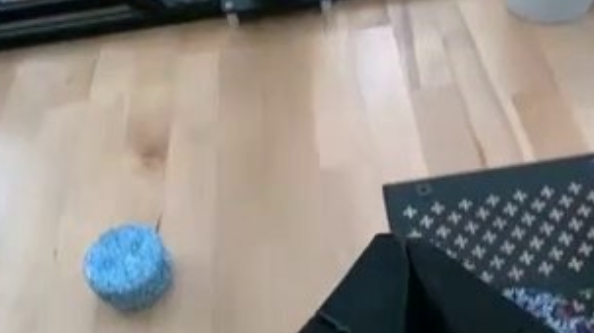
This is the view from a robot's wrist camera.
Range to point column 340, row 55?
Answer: about 0.664 m
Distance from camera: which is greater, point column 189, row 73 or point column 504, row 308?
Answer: point column 189, row 73
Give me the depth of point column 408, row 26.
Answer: about 0.676 m
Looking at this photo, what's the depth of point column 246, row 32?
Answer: about 0.716 m
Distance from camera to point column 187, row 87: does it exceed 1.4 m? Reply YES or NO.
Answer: NO
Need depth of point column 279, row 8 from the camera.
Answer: about 0.711 m
